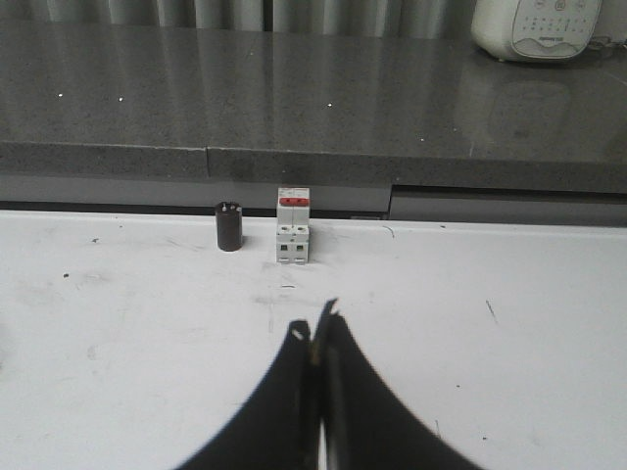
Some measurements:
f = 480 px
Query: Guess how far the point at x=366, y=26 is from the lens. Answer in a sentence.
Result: Along the camera's viewing axis, the point at x=366, y=26 is 1129 mm out.
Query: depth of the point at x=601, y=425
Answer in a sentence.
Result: In this image, the depth of the point at x=601, y=425 is roughly 383 mm.
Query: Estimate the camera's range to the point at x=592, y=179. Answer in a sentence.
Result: The point at x=592, y=179 has a depth from the camera of 578 mm.
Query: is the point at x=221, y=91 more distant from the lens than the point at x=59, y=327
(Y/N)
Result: Y
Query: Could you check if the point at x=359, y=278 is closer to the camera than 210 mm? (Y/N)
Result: N
